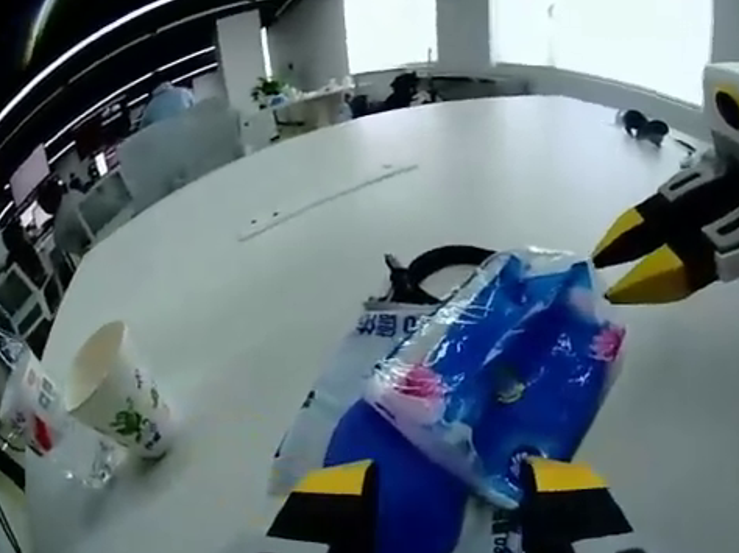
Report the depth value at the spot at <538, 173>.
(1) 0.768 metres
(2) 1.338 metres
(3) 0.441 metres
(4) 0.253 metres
3
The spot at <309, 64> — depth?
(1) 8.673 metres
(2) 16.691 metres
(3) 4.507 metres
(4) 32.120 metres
3
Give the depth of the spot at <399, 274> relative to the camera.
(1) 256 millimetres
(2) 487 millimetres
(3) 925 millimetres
1
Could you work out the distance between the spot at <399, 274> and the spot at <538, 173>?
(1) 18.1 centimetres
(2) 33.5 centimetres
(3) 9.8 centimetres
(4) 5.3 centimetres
2
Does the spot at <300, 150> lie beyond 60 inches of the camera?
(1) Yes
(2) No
2
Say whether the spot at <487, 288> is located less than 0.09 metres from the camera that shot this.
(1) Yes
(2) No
2
